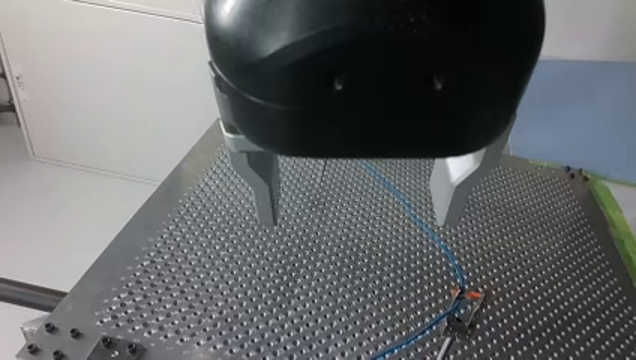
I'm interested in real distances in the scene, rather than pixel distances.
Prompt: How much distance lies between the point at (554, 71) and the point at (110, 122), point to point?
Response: About 151 centimetres, straight-line.

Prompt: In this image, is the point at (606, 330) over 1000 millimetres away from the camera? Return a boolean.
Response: False

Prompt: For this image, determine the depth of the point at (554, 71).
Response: Close to 125 centimetres.

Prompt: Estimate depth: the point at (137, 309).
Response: That's 57 centimetres.

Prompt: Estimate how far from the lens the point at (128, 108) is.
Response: Depth: 167 centimetres.

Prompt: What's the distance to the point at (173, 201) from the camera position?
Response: Its depth is about 75 centimetres.

